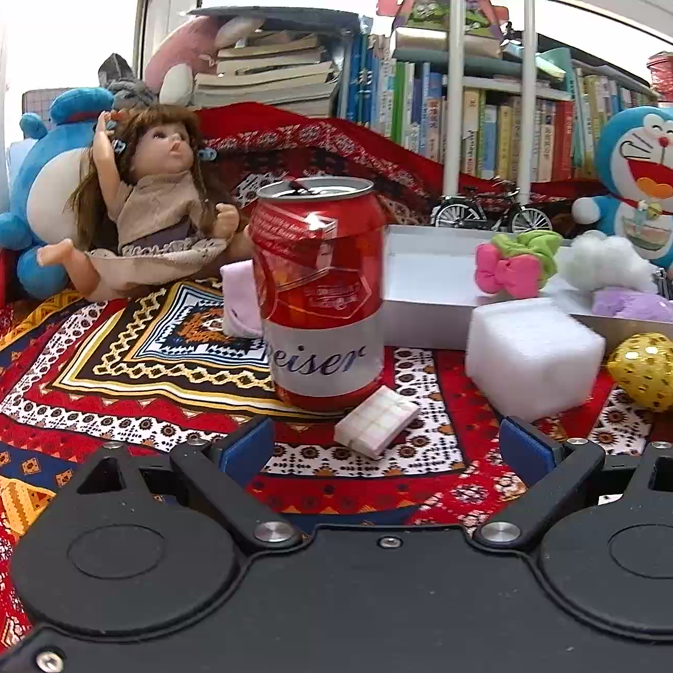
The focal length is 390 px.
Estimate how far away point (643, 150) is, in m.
0.383
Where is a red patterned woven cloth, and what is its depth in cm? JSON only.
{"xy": [132, 362], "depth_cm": 23.5}
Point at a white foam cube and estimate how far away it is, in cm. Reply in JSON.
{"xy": [535, 355], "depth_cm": 18.2}
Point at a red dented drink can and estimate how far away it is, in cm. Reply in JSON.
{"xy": [317, 289], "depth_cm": 16.5}
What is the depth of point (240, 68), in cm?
42.5
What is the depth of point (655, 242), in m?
0.434
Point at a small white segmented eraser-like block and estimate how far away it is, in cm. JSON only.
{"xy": [376, 422], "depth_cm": 18.8}
